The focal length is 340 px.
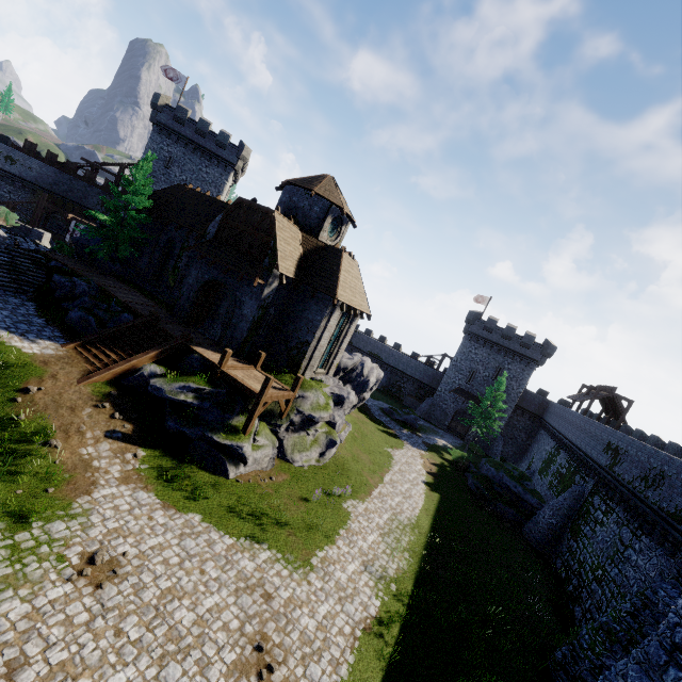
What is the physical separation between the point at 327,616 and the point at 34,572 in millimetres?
8705

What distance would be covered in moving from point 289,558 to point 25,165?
51.4 m

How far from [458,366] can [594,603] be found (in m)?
33.5

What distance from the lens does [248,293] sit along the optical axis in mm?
20828

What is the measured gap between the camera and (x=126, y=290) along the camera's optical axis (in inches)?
950

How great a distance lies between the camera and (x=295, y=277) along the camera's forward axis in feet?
72.0

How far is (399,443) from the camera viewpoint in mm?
33281

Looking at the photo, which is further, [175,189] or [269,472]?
[175,189]

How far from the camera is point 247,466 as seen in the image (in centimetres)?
1705

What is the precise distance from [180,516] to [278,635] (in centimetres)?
539

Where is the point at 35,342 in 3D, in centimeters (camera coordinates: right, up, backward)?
(-1437, -8, -1605)

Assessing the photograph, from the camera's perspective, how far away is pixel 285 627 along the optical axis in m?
10.6

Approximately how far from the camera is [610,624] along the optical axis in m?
13.3

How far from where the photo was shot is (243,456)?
54.3 feet

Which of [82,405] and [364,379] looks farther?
[364,379]

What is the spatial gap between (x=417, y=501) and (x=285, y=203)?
22.8 meters

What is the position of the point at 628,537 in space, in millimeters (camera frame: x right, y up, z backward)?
(14712, -10072, -17469)

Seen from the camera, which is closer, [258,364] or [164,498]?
[164,498]

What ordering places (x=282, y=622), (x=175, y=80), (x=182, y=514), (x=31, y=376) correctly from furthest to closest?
(x=175, y=80) → (x=31, y=376) → (x=182, y=514) → (x=282, y=622)

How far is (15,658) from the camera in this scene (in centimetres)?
731

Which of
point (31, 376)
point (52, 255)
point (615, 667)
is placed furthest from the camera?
point (52, 255)

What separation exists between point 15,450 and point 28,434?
0.61m

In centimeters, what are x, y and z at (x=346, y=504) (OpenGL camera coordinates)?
(32, -898, -1872)
